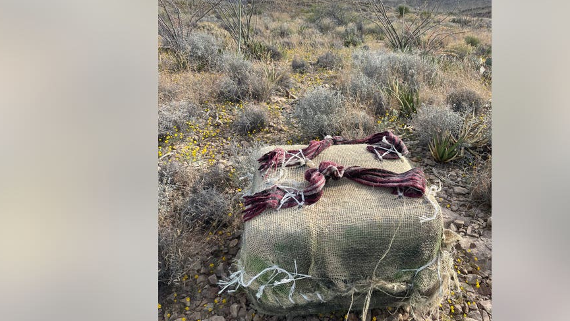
(1) Would you mind estimating how wide the burlap wrapped bundle located at [341, 244] is? Answer in a sentence.
Solution: The physical width of the burlap wrapped bundle located at [341, 244] comes out to 20.6 in.
(2) Longest side of the white twine located at [275, 271] — how long? Answer in a sentence.
Solution: The physical length of the white twine located at [275, 271] comes to roughly 9.7 in.
(3) Depth estimate for the knotted rope located at [334, 173], please. Answer in a sentence.
Solution: The knotted rope located at [334, 173] sits 48.1 in from the camera.
(4) What is the depth value of the burlap wrapped bundle located at [341, 244]? Answer in a sentence.
Solution: The burlap wrapped bundle located at [341, 244] lies at roughly 42.9 in from the camera.
(5) Before I go further, how long is the knotted rope located at [334, 173]? Answer in a sentence.
Solution: In the real world, the longest dimension of the knotted rope located at [334, 173] is about 19.1 in.
(6) camera to the white twine located at [275, 271] distance pls
Answer in a sentence.
Solution: The estimated depth of the white twine located at [275, 271] from the camera is 43.1 in.
